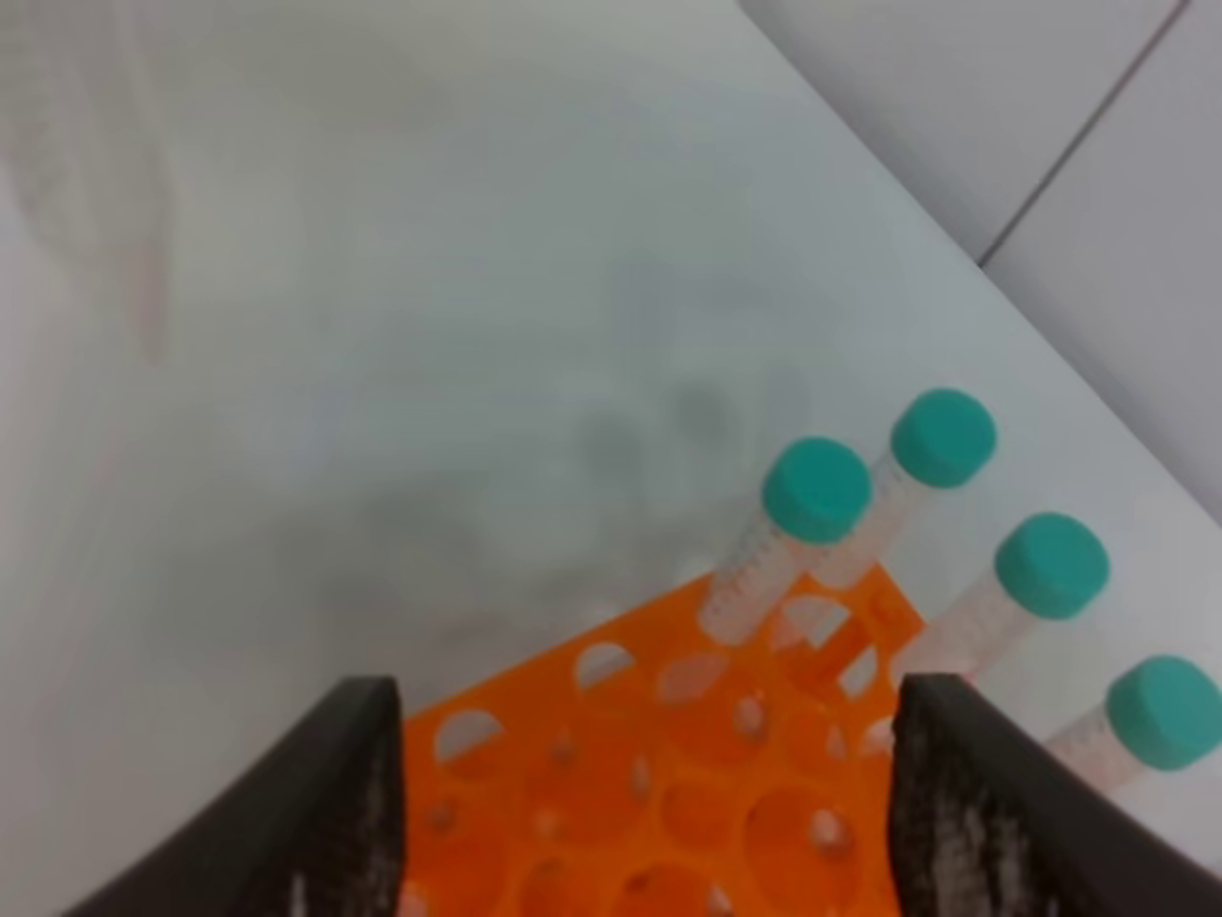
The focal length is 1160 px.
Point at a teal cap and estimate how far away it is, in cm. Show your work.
Pixel: (816, 488)
Opposite edges: (788, 534), (846, 447)
Size in the image = √((846 - 788)² + (534 - 447)²) = 105 px
Real size ≈ 2.2 cm
Distance = focal length · real size / size in the image = 1160 · 2.2 / 105 = 24.3 cm
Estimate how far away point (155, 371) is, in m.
0.336
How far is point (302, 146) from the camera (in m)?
0.400
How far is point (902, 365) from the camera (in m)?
0.433
